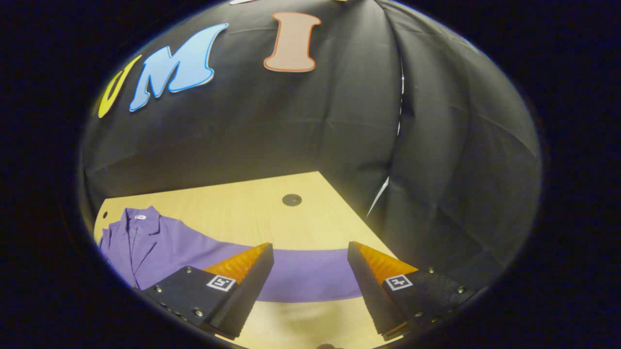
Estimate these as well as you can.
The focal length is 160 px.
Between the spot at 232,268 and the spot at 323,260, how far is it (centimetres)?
Looks like 20.5cm.

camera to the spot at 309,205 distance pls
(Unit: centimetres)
40.5cm from the camera.

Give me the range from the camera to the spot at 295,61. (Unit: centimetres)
32.9cm.

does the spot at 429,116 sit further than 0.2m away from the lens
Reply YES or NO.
YES.

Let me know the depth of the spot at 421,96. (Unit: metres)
Approximately 0.348m.

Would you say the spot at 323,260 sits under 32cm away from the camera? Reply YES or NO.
YES.

